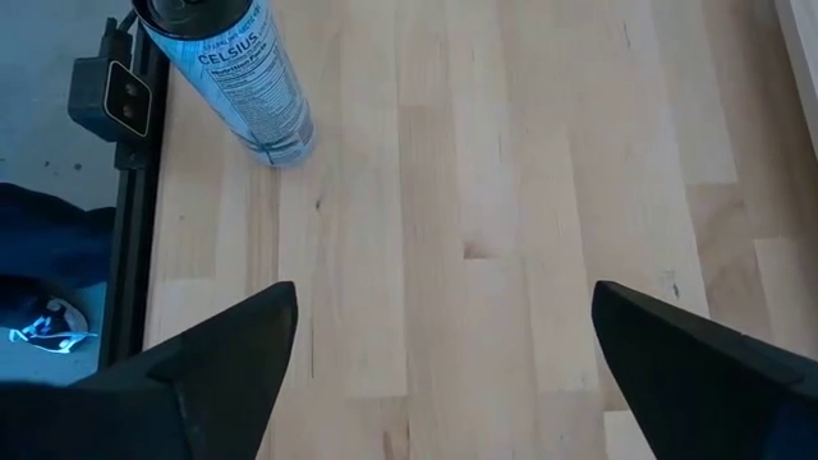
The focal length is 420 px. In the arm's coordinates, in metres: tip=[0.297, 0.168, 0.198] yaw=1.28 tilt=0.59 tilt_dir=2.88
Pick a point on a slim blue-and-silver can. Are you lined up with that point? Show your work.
Slim blue-and-silver can: at (237, 72)
Going straight down, the gripper lands at: (428, 319)
Offset right in the image ≈ -0.096 m
Offset up in the image ≈ 0.113 m
Image right, in the arm's axes = (cos(yaw), sin(yaw)) = (cos(1.28), sin(1.28)) = (0.287, 0.958)
Image up, in the arm's axes = (-sin(yaw), cos(yaw)) = (-0.958, 0.287)
Move = offset right · image right + offset up · image up = -0.096 · (0.287, 0.958) + 0.113 · (-0.958, 0.287) = (-0.136, -0.060) m
Target = tip + move = (0.297, 0.168) + (-0.136, -0.060) = (0.161, 0.108) m
Distance to move = √((-0.136)² + (-0.060)²) = 0.149 m
Lined up (within 0.02 m)? 0.149 ≥ 0.02, so no
